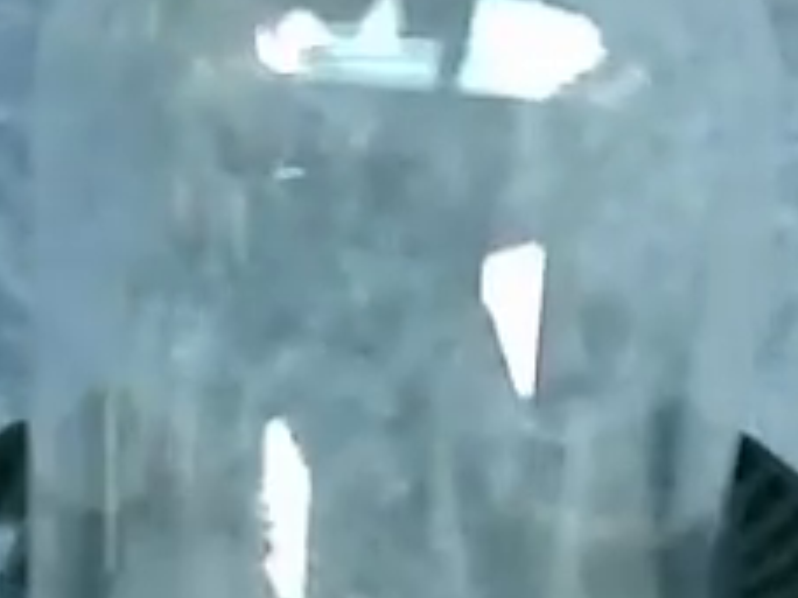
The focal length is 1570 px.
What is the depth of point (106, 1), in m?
0.10
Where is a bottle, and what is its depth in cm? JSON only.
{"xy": [407, 71], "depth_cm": 10.2}
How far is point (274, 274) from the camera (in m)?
0.11
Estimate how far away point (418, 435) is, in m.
0.11
